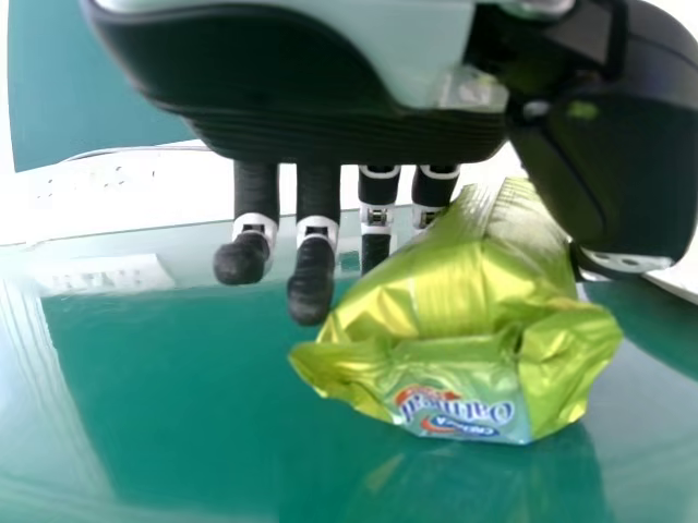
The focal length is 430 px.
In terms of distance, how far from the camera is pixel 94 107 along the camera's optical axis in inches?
16.75

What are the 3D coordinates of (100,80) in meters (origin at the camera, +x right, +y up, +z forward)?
(-0.299, 0.199, 0.422)

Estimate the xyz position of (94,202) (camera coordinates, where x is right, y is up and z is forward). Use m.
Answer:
(-0.273, 0.050, 0.394)

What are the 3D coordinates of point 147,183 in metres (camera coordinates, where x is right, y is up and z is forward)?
(-0.213, 0.068, 0.403)

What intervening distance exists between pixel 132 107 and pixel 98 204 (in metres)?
0.123

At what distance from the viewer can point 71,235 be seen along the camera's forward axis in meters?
0.386

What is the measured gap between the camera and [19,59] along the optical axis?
393 millimetres

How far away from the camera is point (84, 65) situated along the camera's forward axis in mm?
416

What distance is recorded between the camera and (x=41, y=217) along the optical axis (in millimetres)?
392

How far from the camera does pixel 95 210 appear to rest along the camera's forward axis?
38.9 centimetres

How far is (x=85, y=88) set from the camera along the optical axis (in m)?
0.421

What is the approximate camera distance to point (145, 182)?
40.4 cm

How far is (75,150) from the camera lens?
432 mm
